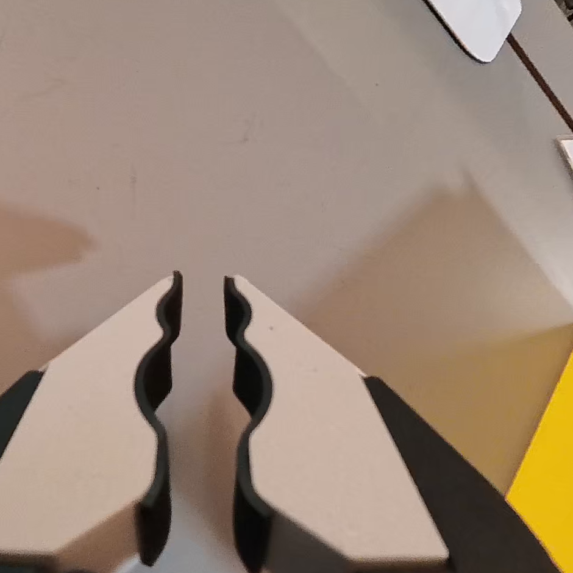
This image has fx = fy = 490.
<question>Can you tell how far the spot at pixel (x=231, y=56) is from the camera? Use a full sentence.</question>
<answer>Relative to the camera, the spot at pixel (x=231, y=56) sits at a depth of 9.7 inches.</answer>
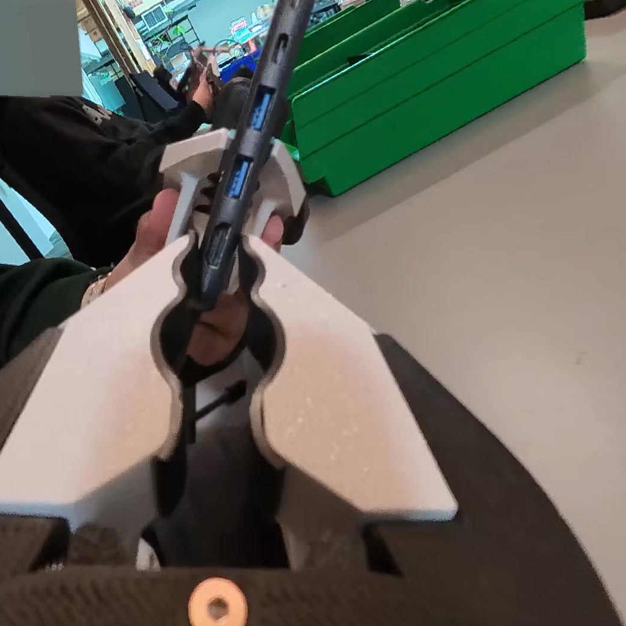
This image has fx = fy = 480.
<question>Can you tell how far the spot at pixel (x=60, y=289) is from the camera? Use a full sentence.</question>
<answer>Relative to the camera, the spot at pixel (x=60, y=289) sits at a depth of 13.2 inches.</answer>
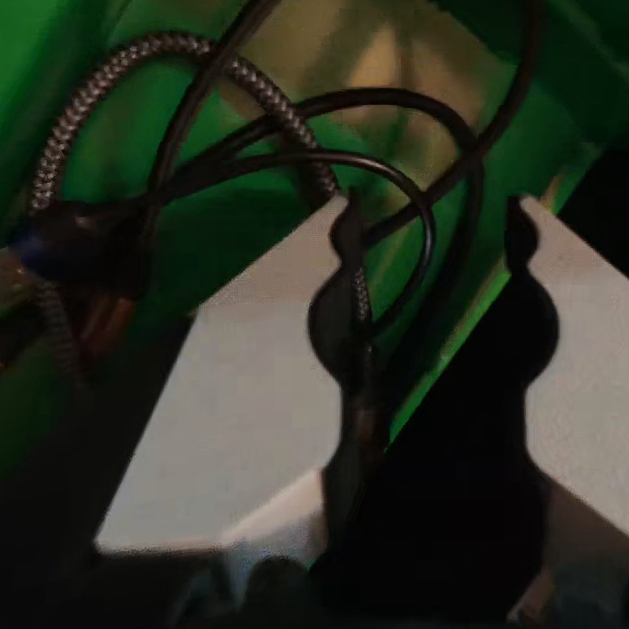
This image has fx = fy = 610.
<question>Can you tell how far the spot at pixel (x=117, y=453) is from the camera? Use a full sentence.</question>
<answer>Relative to the camera, the spot at pixel (x=117, y=453) sits at a depth of 3.2 inches.</answer>
